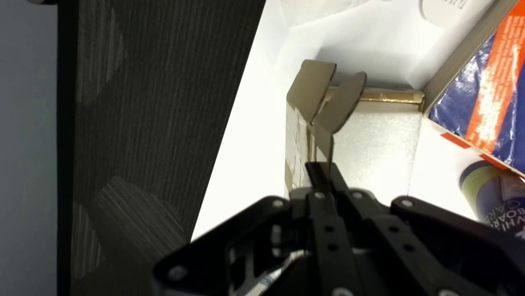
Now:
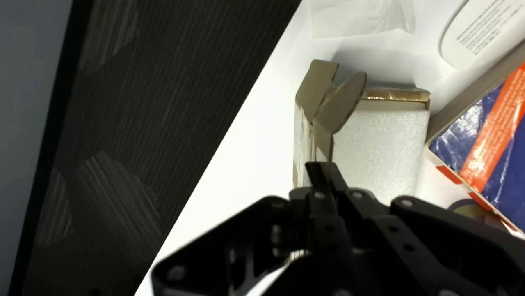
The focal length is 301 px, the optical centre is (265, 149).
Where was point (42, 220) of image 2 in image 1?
[74, 253]
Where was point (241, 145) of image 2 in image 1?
[239, 150]
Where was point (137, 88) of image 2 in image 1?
[136, 109]
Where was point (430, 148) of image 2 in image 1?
[429, 117]
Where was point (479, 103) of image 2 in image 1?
[473, 60]
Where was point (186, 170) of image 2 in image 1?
[200, 180]
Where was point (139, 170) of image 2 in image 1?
[154, 188]
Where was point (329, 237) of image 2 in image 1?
on the gripper
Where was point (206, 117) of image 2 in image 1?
[209, 124]
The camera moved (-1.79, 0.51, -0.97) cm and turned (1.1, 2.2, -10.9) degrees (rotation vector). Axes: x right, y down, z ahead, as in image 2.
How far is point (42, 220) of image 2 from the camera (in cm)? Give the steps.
Same point in image 1: (74, 253)
Lens distortion: small
Corrected for the turn = (74, 253) rotated by (-1.1, -2.2, 10.9) degrees = (39, 222)
Shift in x = 39 - 42 = -3 px, too small to triangulate
Estimated depth ≈ 189.3 cm
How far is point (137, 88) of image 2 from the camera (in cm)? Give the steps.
Same point in image 1: (136, 109)
Lens distortion: small
Corrected for the turn = (136, 109) rotated by (-1.1, -2.2, 10.9) degrees = (132, 89)
Shift in x = 132 - 137 = -5 px, too small to triangulate
Estimated depth ≈ 137.7 cm
